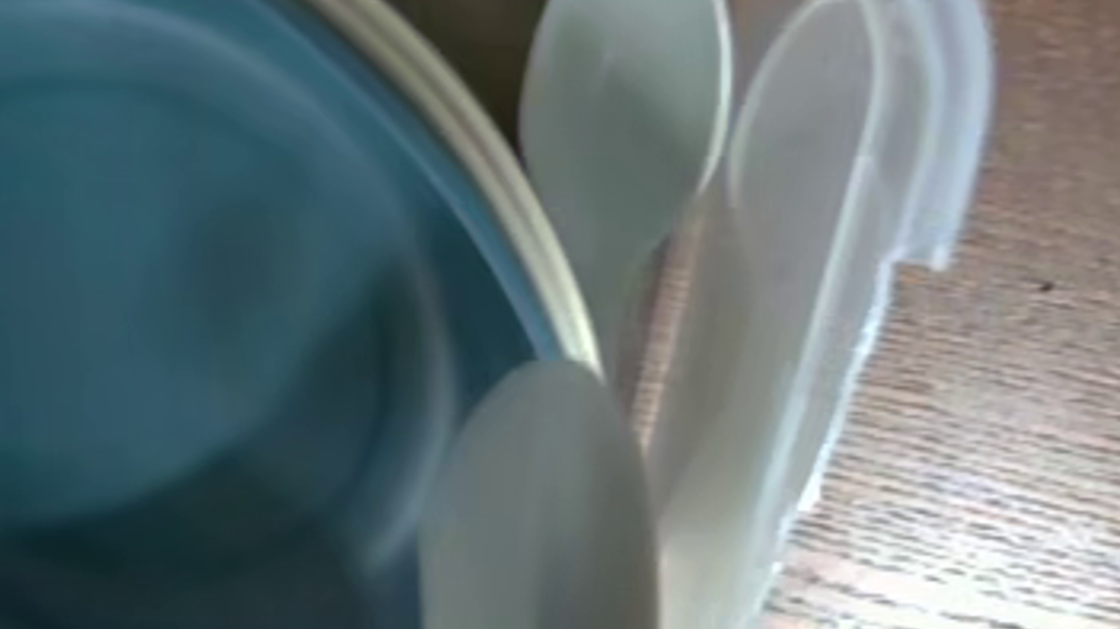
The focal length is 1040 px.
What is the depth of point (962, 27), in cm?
17.1
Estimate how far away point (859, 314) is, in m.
0.194
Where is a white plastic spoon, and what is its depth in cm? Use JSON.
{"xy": [627, 71], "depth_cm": 16.5}
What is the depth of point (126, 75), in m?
0.169
